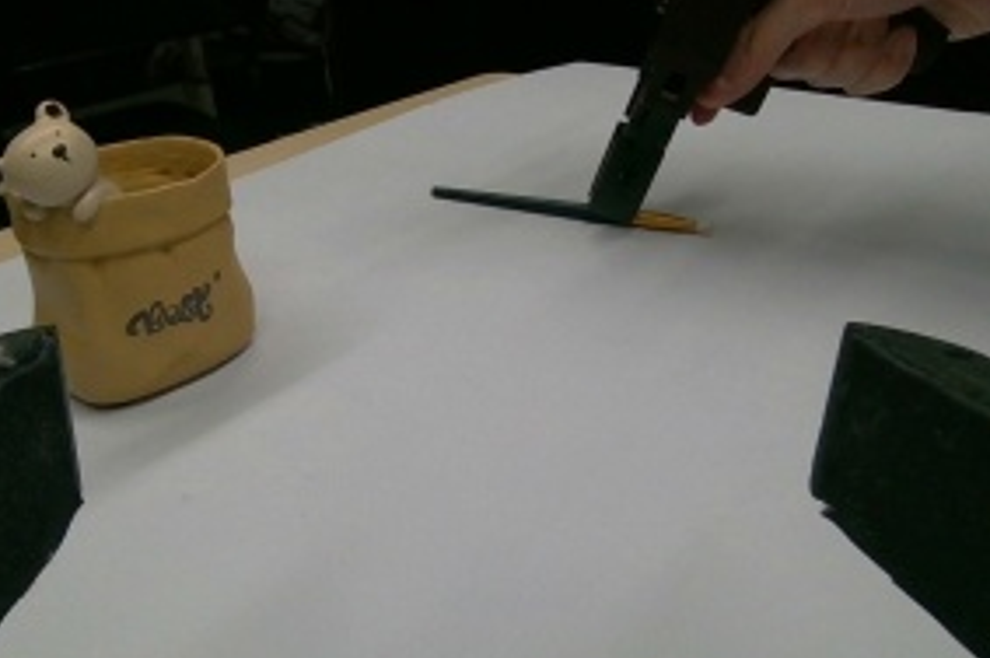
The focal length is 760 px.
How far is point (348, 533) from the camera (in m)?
0.222
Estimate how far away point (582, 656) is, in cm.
18.3
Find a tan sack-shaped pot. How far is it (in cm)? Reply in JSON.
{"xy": [141, 288], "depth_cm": 26.1}
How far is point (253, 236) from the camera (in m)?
0.404
